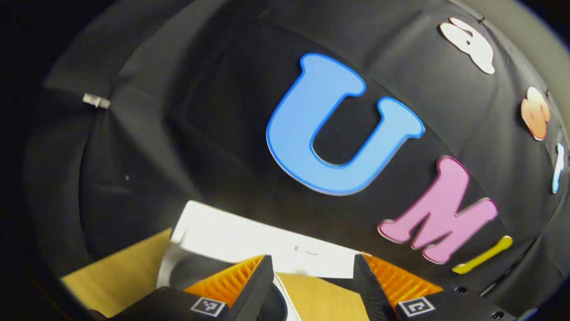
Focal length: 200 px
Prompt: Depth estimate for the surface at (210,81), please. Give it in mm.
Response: Close to 455 millimetres.

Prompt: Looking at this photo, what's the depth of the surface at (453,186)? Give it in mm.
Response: That's 347 millimetres.

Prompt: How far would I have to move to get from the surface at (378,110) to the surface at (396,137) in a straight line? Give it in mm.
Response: I'd say 77 millimetres.

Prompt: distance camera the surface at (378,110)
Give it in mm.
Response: Somewhere near 372 millimetres.

